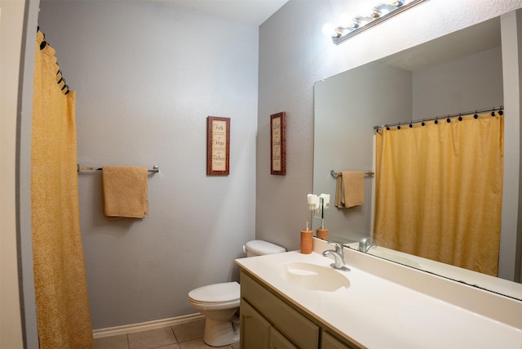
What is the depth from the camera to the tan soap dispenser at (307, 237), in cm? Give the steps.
Edges: (307, 221), (306, 254)
True size across the view ≈ 21.8 cm
Apparent size = √((307 − 306)² + (254 − 221)²) = 33 px
Focal length ≈ 290 px
Depth = focal length × true size ÷ apparent size = 290 × 21.8 ÷ 33 = 191.6 cm
